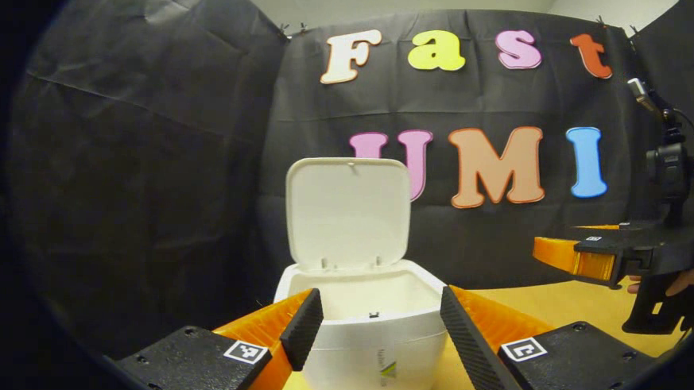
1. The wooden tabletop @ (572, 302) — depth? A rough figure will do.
Roughly 44 cm
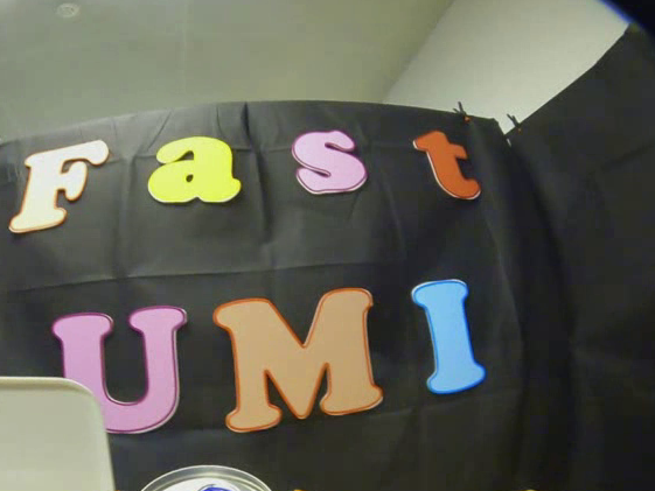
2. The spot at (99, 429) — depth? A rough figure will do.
Roughly 20 cm
